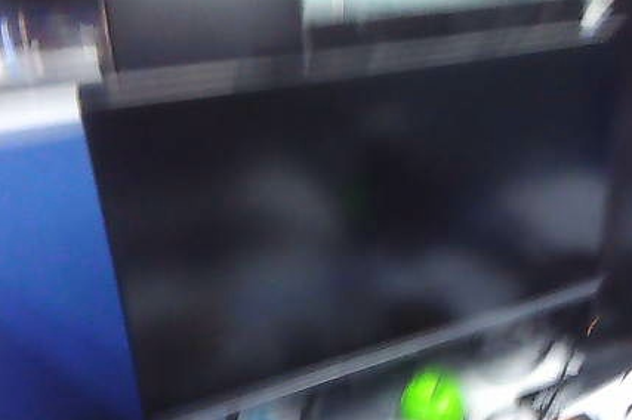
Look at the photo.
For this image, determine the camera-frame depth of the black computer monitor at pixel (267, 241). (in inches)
26.6 in
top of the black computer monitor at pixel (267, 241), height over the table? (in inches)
18.5 in
